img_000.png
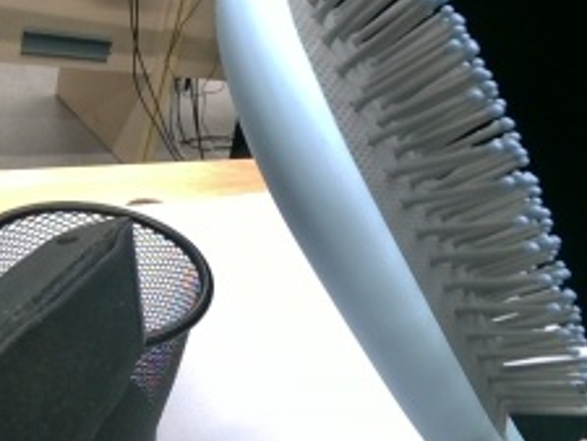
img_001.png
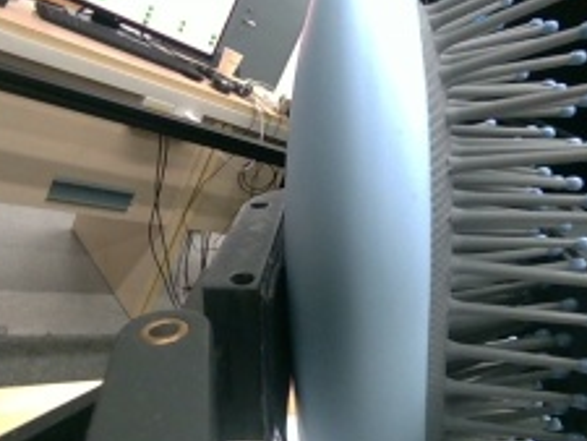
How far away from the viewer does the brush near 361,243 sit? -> 7.0cm
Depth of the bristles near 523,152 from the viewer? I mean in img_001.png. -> 8.6cm
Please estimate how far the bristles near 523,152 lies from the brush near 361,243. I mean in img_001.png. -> 3.5cm
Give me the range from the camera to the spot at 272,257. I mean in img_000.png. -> 45.4cm
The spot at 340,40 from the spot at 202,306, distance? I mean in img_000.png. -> 14.5cm
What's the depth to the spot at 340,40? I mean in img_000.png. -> 10.1cm
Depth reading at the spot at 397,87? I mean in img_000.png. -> 10.2cm
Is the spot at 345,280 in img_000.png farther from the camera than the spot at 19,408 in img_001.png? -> no
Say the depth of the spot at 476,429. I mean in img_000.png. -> 10.5cm
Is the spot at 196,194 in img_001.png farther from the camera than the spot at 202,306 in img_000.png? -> yes
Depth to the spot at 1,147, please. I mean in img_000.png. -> 165.5cm
